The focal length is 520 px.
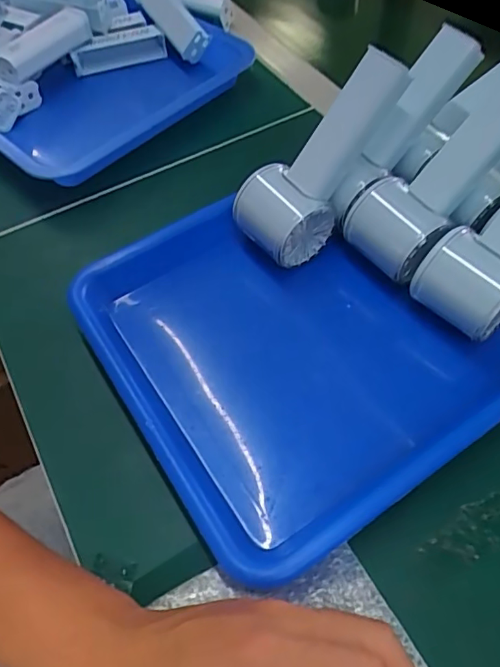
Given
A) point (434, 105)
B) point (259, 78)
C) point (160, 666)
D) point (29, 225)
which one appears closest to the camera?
point (160, 666)

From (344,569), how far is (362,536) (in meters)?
0.022

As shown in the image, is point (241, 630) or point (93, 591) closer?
point (241, 630)

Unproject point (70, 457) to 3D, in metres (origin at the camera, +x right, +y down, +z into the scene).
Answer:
(-0.111, 0.077, 0.322)

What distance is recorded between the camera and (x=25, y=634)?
0.235 metres

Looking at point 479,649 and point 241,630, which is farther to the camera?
point 479,649

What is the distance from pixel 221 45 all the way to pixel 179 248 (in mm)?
310

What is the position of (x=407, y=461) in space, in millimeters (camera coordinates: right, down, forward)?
(87, 71, 288)

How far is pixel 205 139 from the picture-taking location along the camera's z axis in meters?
0.482

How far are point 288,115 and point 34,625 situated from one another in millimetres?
468

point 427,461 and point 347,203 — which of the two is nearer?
point 427,461

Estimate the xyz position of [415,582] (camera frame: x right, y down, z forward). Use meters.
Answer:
(0.089, 0.134, 0.279)

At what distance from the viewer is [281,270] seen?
1.333 ft

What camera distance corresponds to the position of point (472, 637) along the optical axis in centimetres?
26.7

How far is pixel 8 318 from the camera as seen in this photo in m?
0.395

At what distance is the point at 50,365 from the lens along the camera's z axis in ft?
1.219

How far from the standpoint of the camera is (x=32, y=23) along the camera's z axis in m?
0.545

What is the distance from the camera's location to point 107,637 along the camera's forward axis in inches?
8.82

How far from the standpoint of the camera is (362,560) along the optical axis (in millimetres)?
284

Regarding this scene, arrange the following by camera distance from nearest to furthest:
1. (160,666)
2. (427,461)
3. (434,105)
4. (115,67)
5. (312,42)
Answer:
(160,666), (427,461), (434,105), (115,67), (312,42)

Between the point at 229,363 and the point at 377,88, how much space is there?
0.225 m

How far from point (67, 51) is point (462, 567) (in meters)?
0.577

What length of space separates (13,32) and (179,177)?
0.786 ft
